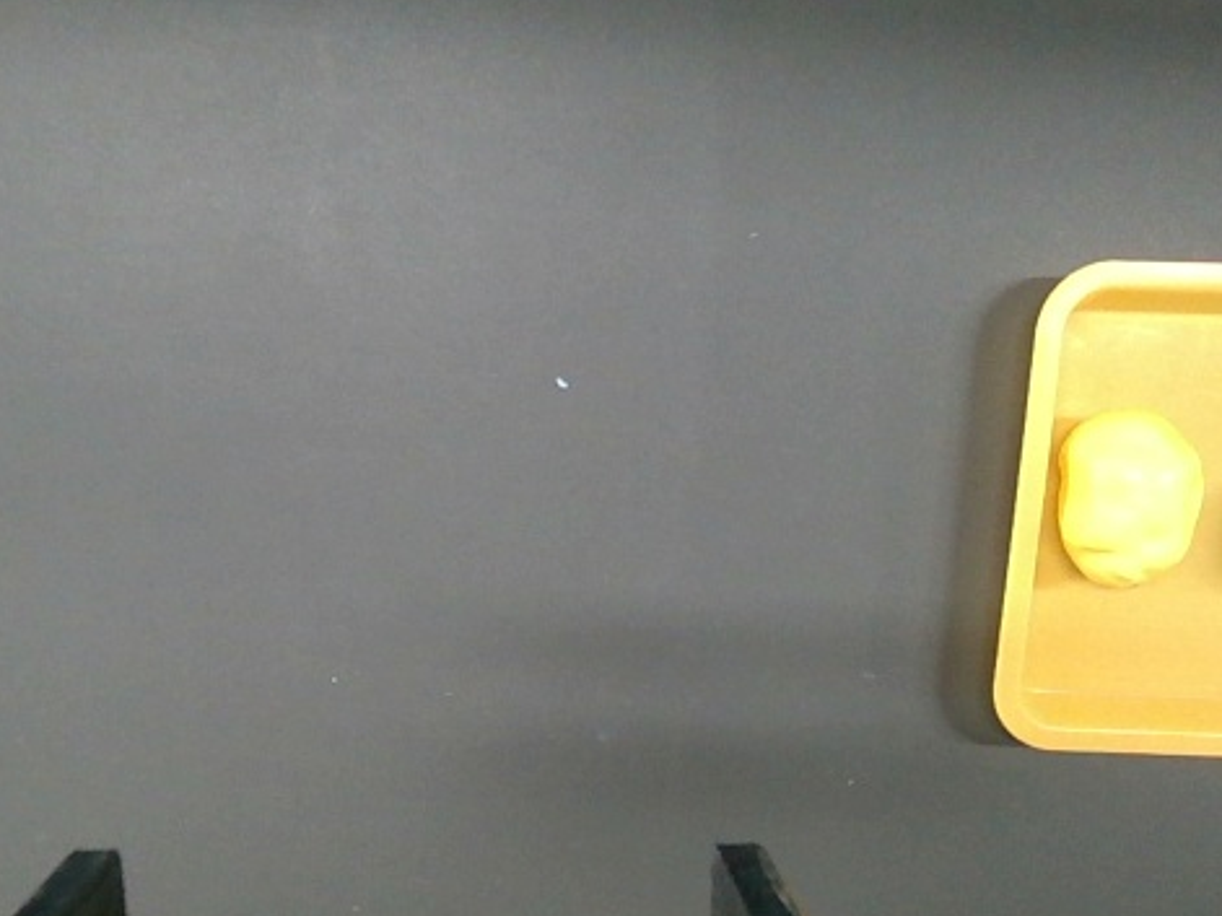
- Hit the potato from its right side, as seen in the image: would it move toward the picture's middle?
= yes
- Which vertical line of a 3x3 composition grid lies closer to the potato: right or left?
= right
